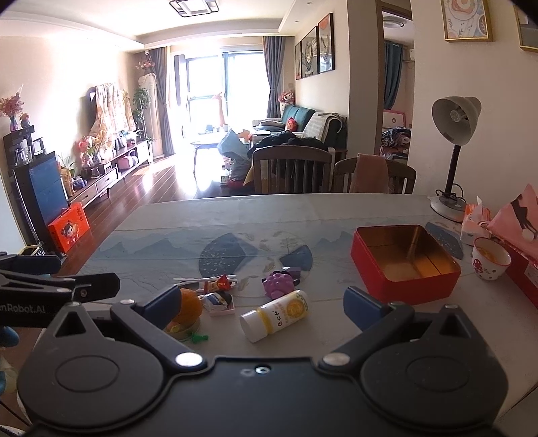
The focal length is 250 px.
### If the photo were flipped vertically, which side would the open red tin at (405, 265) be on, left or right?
right

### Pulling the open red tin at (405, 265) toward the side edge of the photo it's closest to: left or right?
right

